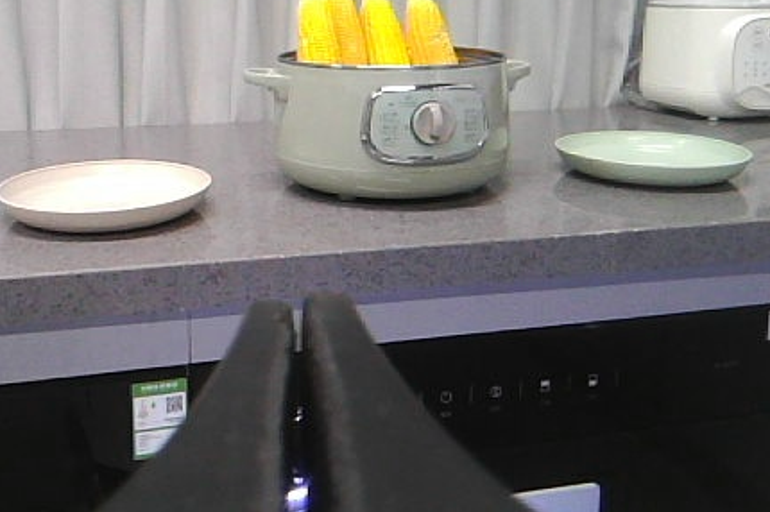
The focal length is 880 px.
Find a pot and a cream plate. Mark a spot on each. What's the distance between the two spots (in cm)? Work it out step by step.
Pot: pixel (371, 131), depth ≈ 81.4 cm
Cream plate: pixel (95, 194), depth ≈ 87.3 cm
Offset across the image ≈ 27.3 cm
Depth offset = 87.3 - 81.4 = 5.9 cm
Distance = √(offset across the image² + depth offset²) = √(27.3² + 5.9²) = 27.9 cm
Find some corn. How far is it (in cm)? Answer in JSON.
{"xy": [427, 29], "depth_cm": 96.8}
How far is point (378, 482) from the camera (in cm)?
7.4
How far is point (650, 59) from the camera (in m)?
1.38
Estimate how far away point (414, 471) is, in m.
0.08
